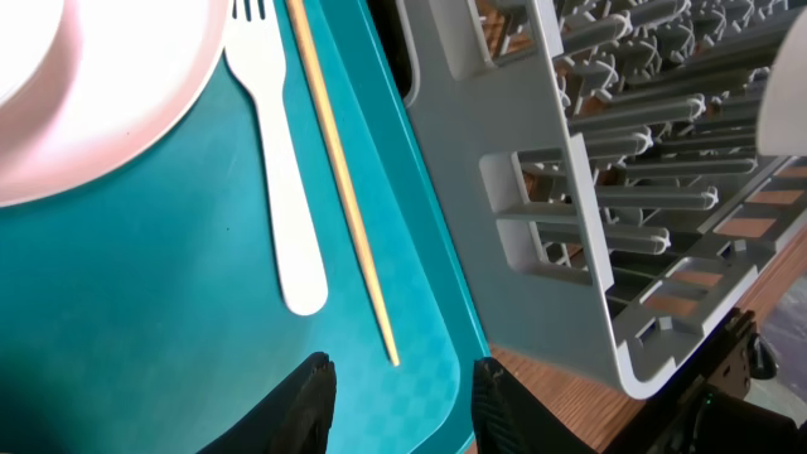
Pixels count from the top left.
Query: How far away is the white fork @ column 254, row 46 from the hand's fingertips? A rough figure will do.
Result: approx. 155 mm
Query: how far forward must the claw go to be level with the chopstick @ column 300, row 25
A rough figure will do.
Result: approx. 140 mm
Query: Does the TCP fall short of the teal tray @ column 153, row 336 after 40 mm along its heading? Return a boolean.
Result: true
Query: If I want the fingers aimed exactly at the chopstick @ column 300, row 25, how do I shift them without going forward? A rough figure will do.
Result: 48 mm to the left / 73 mm up
